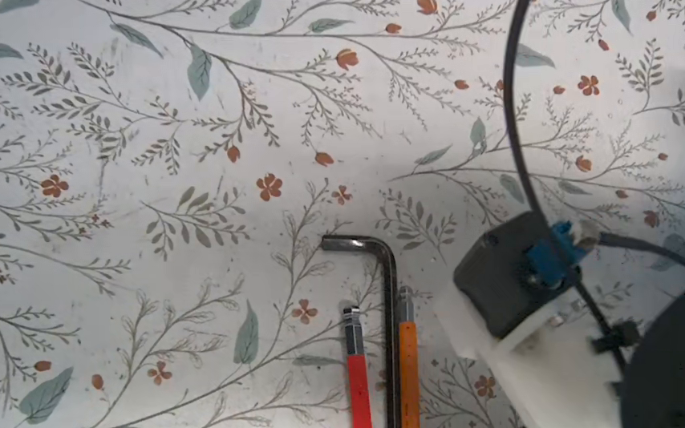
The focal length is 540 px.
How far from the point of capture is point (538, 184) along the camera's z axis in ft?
1.189

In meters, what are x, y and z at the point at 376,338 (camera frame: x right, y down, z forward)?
(0.021, 0.070, 0.312)

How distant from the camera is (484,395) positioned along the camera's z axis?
0.985ft

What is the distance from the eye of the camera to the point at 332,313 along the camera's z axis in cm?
31.7

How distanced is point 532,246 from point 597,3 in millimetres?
316

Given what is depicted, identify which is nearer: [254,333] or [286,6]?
[254,333]

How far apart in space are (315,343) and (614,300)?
189mm

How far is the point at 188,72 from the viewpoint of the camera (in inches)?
15.06

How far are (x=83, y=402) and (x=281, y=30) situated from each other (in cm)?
26.0

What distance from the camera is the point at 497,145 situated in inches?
14.70

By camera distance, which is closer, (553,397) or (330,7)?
(553,397)

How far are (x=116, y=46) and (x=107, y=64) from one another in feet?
0.048

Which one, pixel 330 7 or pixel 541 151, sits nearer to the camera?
pixel 541 151

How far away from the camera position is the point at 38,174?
13.57 inches

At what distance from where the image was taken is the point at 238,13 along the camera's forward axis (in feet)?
1.330

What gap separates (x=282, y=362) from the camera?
0.994 ft

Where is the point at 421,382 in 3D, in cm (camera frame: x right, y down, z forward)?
(4.6, 9.2, 30.2)

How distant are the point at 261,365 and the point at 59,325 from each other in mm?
115

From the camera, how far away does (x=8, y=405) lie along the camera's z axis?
285 millimetres

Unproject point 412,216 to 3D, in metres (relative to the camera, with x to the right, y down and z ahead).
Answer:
(0.045, 0.004, 0.347)

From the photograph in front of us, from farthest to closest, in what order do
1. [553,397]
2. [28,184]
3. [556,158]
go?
1. [556,158]
2. [28,184]
3. [553,397]

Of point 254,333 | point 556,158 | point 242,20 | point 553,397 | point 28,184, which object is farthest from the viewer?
point 242,20

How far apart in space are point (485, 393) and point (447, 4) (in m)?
0.264
